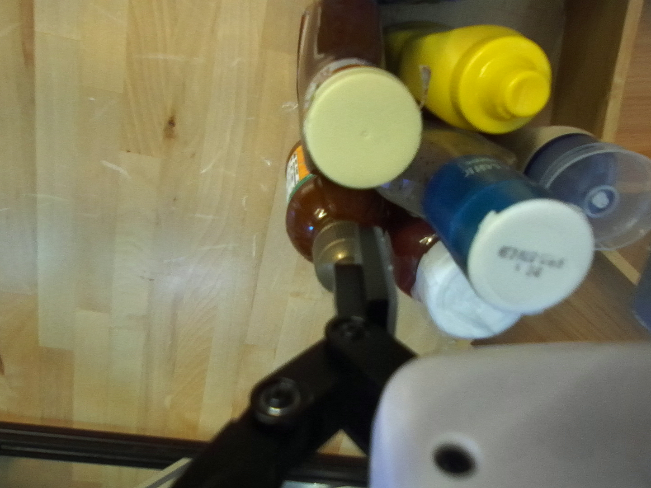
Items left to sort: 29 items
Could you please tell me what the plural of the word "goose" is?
Geese
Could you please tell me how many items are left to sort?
There are 29 items left to sort.
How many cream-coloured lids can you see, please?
There is one cream-coloured lid.
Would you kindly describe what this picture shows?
A black gripper is reaching toward a group of bottles with various caps beside a pale wooden surface.
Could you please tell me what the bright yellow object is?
A plastic squeeze bottle
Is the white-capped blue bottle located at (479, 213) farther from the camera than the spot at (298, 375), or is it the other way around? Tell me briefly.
It would be the white-capped blue bottle located at (479, 213).
